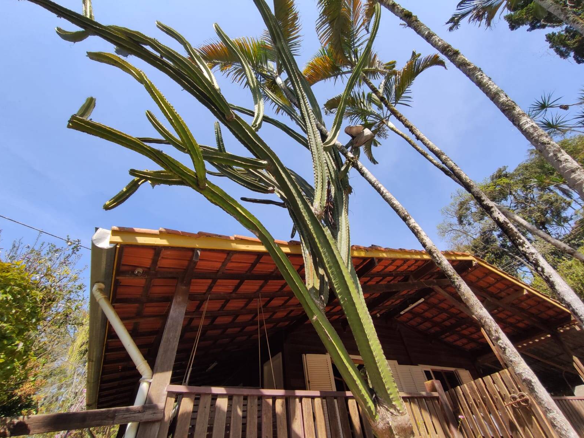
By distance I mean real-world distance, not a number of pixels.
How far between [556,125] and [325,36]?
254 inches

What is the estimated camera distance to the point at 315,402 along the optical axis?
312 centimetres

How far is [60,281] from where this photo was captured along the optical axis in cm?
966

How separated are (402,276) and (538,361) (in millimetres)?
7037

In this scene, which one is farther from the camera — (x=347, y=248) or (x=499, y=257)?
(x=499, y=257)

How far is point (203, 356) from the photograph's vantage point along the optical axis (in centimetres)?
614

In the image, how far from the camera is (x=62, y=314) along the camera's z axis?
972 centimetres

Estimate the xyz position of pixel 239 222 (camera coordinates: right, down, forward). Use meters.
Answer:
(-0.35, 0.02, 1.98)

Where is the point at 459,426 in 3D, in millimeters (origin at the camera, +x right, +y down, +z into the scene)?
(2128, 2636, 3786)

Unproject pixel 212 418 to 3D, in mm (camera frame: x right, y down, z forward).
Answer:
(-1060, 2660, 3975)

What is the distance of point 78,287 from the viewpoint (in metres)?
10.8

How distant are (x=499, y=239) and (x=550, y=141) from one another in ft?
62.6

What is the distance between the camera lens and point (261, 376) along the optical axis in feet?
20.9

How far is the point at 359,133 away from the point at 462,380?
7.68 meters

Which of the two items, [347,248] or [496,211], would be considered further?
[496,211]

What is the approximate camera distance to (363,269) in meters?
4.66

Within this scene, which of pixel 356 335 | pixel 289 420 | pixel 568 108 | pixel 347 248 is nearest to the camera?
pixel 356 335

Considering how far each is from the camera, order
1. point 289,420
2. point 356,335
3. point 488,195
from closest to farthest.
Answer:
point 356,335 → point 289,420 → point 488,195

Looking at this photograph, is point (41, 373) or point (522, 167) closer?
point (41, 373)

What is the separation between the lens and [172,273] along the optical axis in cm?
327

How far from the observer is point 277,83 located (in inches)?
216

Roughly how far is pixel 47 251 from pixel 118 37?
12100mm

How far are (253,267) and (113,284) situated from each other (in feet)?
4.98
